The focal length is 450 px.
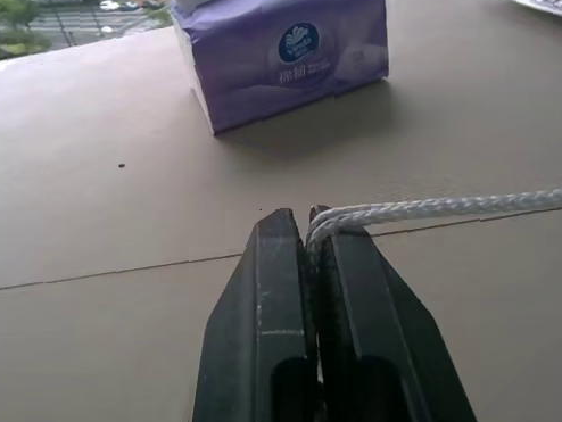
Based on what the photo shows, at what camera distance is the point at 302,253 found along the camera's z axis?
77mm

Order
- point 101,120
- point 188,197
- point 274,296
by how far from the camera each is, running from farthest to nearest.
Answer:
point 101,120, point 188,197, point 274,296

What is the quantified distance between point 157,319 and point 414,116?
175 mm

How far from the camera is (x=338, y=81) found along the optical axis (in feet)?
0.908

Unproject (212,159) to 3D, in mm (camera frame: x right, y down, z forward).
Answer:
(-39, -29, 253)

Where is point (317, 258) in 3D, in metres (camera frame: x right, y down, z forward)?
(0.006, 0.008, 0.077)

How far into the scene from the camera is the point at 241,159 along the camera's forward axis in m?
0.247

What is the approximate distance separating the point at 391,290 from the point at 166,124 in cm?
26.1

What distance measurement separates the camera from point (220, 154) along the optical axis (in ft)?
0.841

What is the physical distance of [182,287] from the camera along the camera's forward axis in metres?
0.178

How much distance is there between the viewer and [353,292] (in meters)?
0.066

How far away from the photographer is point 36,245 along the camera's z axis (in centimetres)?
22.1

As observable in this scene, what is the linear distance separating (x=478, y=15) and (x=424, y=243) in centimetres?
26.7

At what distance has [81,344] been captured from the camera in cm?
16.5

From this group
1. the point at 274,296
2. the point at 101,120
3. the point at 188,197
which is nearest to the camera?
the point at 274,296

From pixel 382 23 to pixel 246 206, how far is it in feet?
0.477

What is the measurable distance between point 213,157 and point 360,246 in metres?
0.188

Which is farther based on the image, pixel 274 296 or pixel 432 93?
pixel 432 93

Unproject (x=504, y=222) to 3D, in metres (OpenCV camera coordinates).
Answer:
(0.083, 0.004, 0.170)

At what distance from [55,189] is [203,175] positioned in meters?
0.096

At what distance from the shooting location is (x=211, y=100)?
0.258 metres

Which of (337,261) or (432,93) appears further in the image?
(432,93)
